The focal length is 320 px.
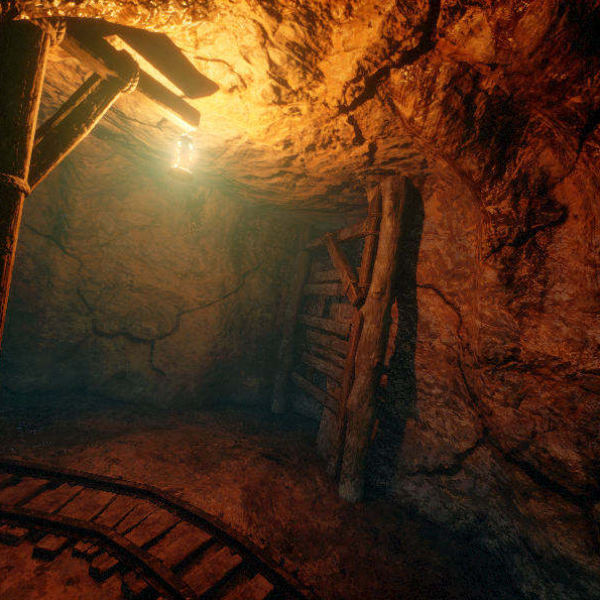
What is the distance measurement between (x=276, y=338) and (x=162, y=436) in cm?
351

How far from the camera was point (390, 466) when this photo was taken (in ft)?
15.5

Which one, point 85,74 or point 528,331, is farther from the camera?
point 85,74

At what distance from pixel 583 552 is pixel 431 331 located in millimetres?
2496

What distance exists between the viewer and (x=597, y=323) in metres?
2.56

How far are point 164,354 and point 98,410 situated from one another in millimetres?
1542

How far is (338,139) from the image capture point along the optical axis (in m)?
3.79

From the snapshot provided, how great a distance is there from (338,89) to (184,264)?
191 inches

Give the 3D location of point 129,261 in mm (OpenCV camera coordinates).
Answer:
(-3458, -773, 6581)

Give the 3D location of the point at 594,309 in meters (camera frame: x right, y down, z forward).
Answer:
(2.37, 0.07, 2.58)

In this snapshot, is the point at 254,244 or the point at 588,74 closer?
the point at 588,74

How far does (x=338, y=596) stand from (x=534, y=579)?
1.95m

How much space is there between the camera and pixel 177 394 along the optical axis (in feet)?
21.9

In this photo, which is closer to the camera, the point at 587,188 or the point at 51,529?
the point at 587,188

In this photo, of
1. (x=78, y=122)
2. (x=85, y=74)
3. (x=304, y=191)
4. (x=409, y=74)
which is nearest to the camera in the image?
(x=78, y=122)

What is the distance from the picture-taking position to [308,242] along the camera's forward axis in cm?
740

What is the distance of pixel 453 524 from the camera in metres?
3.94

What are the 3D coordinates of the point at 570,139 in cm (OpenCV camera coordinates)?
(208, -124, 249)

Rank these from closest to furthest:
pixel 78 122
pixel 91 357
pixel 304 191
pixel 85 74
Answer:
pixel 78 122 < pixel 85 74 < pixel 304 191 < pixel 91 357

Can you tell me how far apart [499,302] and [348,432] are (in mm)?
2608

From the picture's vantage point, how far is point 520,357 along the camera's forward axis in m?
3.13

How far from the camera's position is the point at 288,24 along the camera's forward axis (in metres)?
2.42

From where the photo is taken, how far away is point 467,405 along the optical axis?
3912mm
